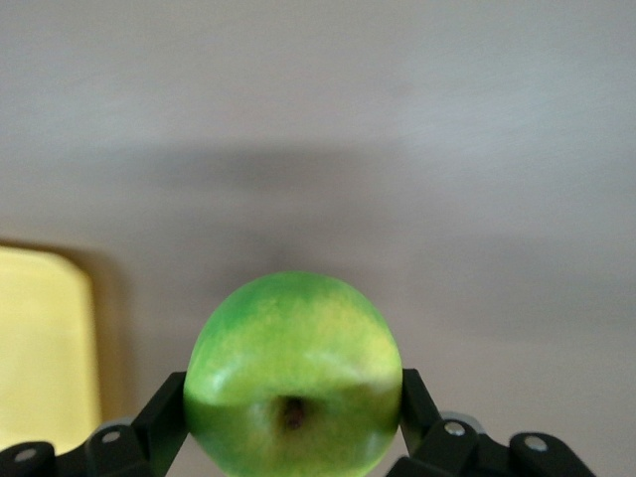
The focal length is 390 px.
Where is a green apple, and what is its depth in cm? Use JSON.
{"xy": [292, 390], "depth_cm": 11.9}
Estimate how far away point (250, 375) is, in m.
0.117
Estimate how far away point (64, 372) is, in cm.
35.9
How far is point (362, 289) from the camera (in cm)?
30.3
